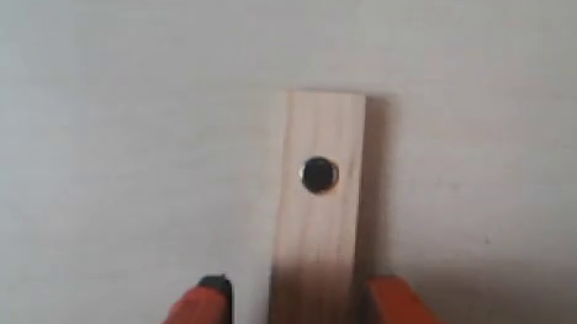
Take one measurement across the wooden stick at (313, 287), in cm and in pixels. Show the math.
Physical span ≈ 1.6 cm
Edges: (270, 284), (349, 290)
Span in the image = √((349 - 270)² + (290 - 284)²) = 79 px
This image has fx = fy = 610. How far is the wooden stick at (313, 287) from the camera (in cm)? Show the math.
Depth = focal length · physical span / span in the image = 610 · 1.6 / 79 = 12.4 cm
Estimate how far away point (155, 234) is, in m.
0.139
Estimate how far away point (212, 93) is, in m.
0.138
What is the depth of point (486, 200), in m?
0.133
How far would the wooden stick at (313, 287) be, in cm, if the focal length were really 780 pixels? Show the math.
Depth = focal length · physical span / span in the image = 780 · 1.6 / 79 = 15.8 cm
